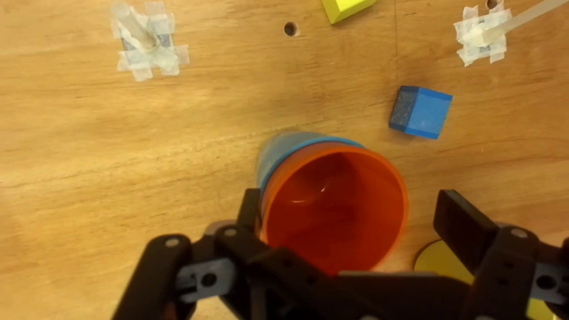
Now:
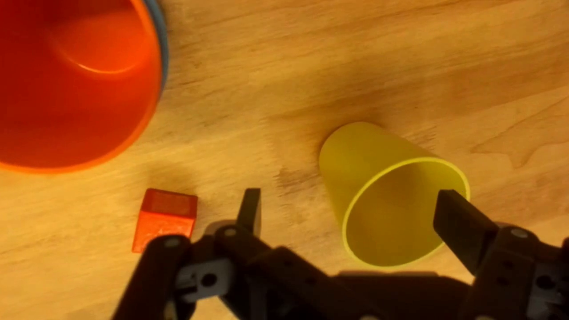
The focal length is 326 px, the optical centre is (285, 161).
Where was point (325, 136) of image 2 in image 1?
[420, 248]
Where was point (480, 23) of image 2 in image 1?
[541, 173]
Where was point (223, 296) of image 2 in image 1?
on the gripper
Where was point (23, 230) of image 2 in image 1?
hidden
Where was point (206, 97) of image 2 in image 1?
hidden
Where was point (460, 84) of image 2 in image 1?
[526, 215]
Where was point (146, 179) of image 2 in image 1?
hidden
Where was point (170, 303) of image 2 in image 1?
on the gripper
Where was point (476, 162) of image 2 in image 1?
hidden
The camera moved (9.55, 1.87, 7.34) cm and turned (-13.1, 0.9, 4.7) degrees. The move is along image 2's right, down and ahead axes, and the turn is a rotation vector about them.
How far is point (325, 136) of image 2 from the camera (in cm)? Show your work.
Match in image 1: (420, 248)
Lens distortion: small
Corrected for the turn = (420, 248) rotated by (13.1, -0.9, -4.7) degrees = (414, 161)
Disparity in x = 414 - 325 = 89 px
Pixels from centre = 414 - 285 = 129 px
Depth = (focal length * move right - pixels from centre * move ahead) / disparity = (326 * 9.55 - 129 * 7.34) / 89 = (3113.3 - 946.86) / 89 = 2166.44 / 89 = 24.3 cm
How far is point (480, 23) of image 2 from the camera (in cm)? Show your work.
Match in image 1: (541, 173)
Lens distortion: small
Corrected for the turn = (541, 173) rotated by (13.1, -0.9, -4.7) degrees = (536, 77)
Disparity in x = 536 - 480 = 56 px
Pixels from centre = 536 - 285 = 251 px
Depth = (focal length * move right - pixels from centre * move ahead) / disparity = (326 * 9.55 - 251 * 7.34) / 56 = (3113.3 - 1842.34) / 56 = 1270.96 / 56 = 22.7 cm
